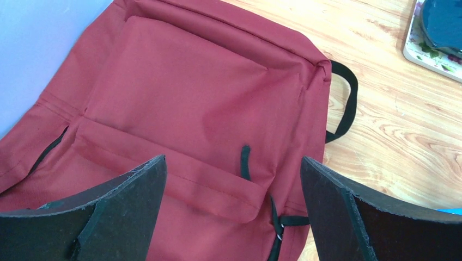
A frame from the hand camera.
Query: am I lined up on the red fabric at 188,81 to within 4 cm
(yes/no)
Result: no
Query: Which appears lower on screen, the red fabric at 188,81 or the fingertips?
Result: the fingertips
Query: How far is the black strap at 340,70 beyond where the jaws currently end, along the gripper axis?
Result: 222 mm
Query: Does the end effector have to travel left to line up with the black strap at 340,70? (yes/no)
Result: no
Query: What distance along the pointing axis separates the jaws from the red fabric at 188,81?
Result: 151 mm
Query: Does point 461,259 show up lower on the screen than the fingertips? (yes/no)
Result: yes
